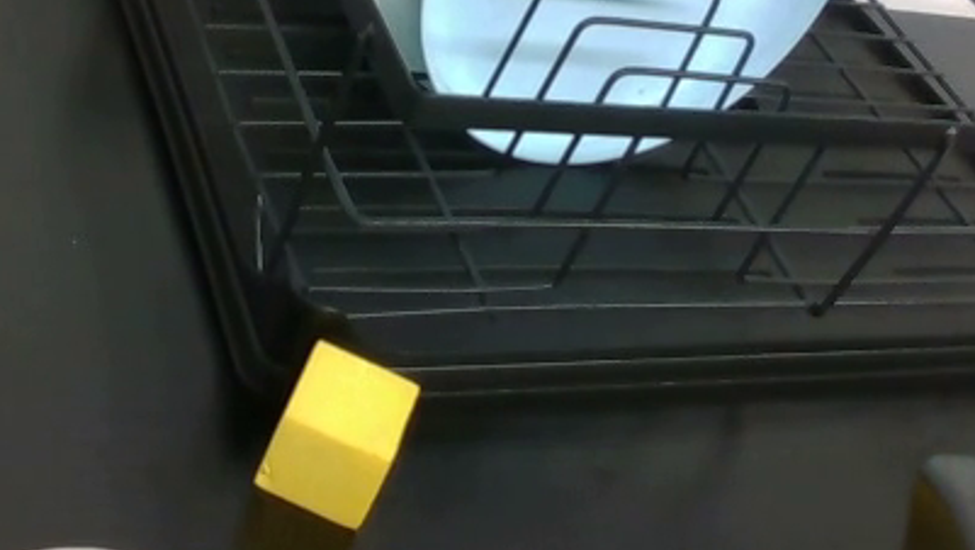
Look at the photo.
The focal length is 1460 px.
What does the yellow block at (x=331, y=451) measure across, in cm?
About 3.6 cm across.
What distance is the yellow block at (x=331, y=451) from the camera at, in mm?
447 mm from the camera.
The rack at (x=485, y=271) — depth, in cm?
Maybe 55.5 cm.
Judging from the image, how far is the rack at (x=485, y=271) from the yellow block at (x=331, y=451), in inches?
They're about 5.0 in apart.
